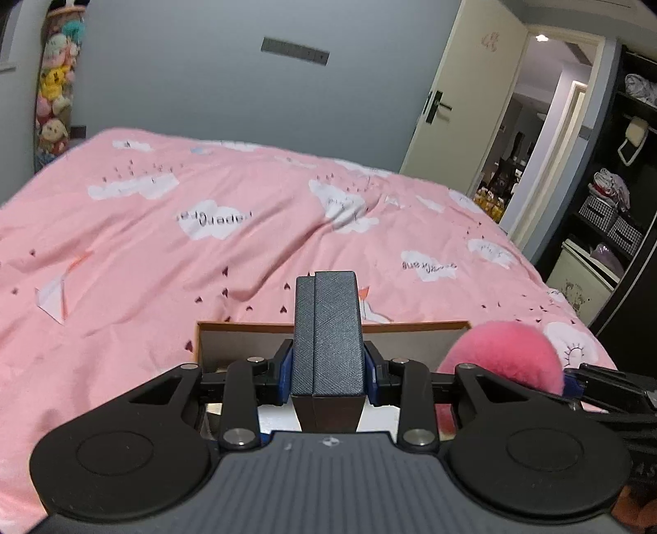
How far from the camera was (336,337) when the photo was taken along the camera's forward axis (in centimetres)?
13.5

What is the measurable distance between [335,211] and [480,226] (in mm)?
699

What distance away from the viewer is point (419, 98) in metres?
1.891

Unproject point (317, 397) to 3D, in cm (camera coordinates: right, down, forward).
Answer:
(-0.5, 5.0, 11.7)

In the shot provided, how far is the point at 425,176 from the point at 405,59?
3.021 feet

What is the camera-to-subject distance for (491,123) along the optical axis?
6.882 ft

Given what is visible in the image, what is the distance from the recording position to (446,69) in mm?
1709

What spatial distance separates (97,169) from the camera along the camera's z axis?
0.603 m

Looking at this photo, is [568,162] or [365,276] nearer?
[365,276]

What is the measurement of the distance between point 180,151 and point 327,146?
1307 millimetres

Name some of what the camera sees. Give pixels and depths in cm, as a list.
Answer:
- open cardboard container (240,342): 27.6 cm
- open door (452,103): 188.8 cm
- pink ball (505,362): 13.0 cm
- pink duvet (205,247): 46.6 cm

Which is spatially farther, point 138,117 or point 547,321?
point 138,117

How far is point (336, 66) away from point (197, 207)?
1.696 m

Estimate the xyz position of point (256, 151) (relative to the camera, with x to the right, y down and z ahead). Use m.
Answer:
(-0.258, -0.432, 0.997)

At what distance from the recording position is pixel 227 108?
1.640 m

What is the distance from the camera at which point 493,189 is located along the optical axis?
13.703 ft

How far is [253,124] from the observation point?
1754 mm

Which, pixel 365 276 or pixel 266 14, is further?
pixel 266 14
